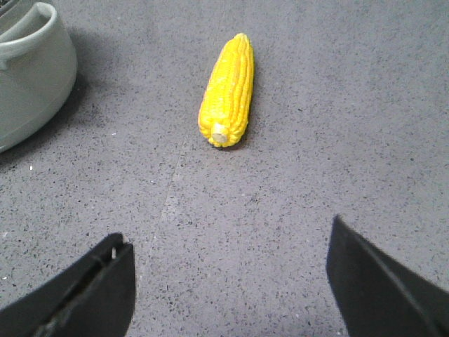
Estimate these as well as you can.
Compute the distance along the gripper's forward axis from the finger tips to the yellow corn at (223, 114).
=> About 23.4cm along the axis.
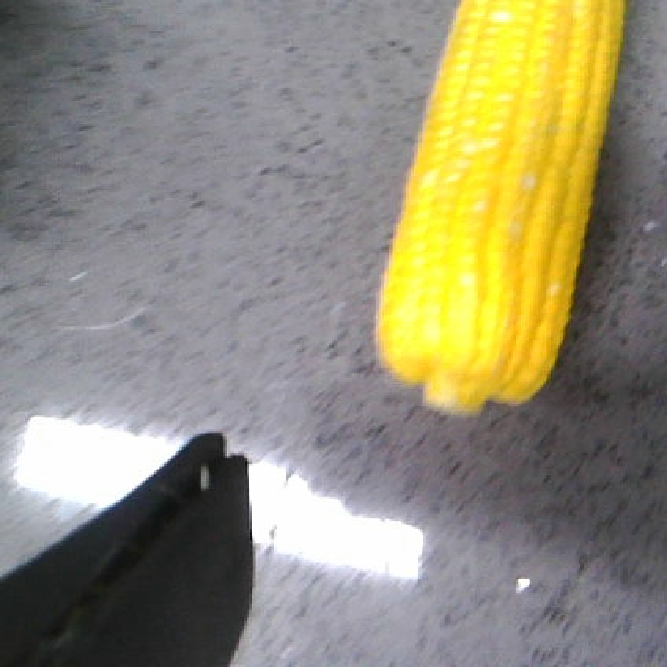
Compute the distance along the gripper's forward axis from the finger tips to the corn at (479, 280).
=> About 8.0cm along the axis.
